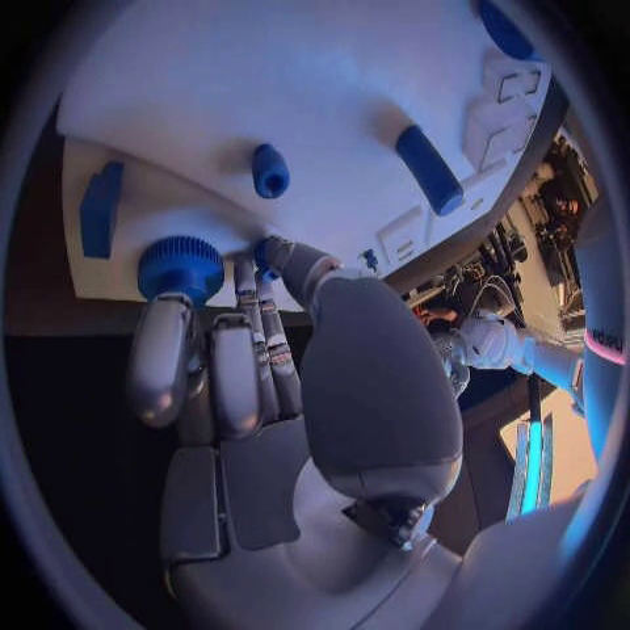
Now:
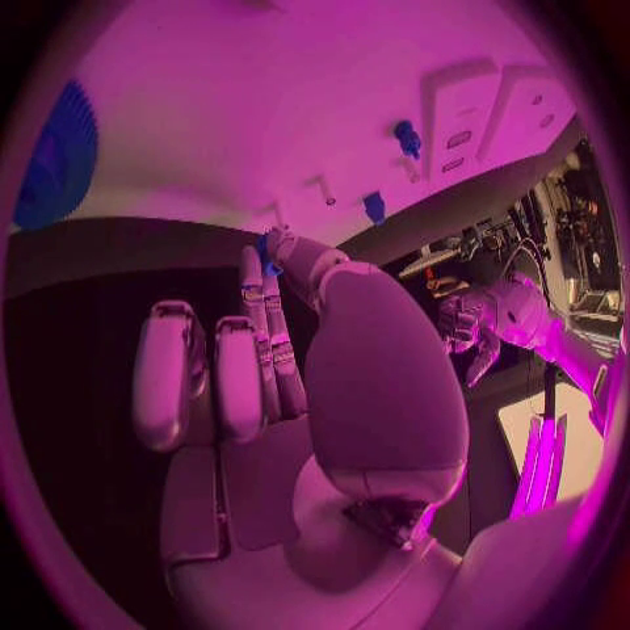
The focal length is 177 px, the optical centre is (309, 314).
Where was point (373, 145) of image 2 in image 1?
[351, 263]
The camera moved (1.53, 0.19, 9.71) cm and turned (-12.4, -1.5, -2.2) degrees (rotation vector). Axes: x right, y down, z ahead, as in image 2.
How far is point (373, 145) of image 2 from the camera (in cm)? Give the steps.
In image 1: (351, 263)
Lens distortion: too large to triangulate
Depth by eye ≈ 9.6 cm
